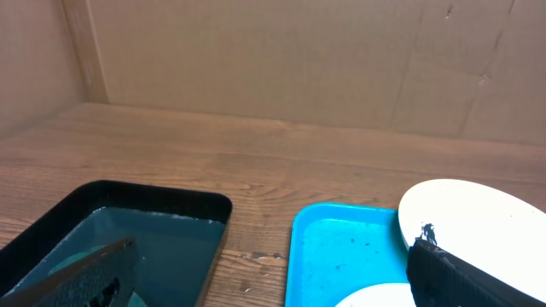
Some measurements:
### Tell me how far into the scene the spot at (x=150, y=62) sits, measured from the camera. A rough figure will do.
593 mm

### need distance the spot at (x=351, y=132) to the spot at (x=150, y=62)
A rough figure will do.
452 mm

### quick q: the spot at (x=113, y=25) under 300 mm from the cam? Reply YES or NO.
NO

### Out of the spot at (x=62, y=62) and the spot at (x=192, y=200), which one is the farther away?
the spot at (x=62, y=62)

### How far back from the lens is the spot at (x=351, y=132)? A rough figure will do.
571 mm

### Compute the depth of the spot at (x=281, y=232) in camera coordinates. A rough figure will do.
328 mm

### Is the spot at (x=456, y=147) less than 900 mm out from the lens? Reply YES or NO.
YES

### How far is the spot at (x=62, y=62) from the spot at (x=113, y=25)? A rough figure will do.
147 mm

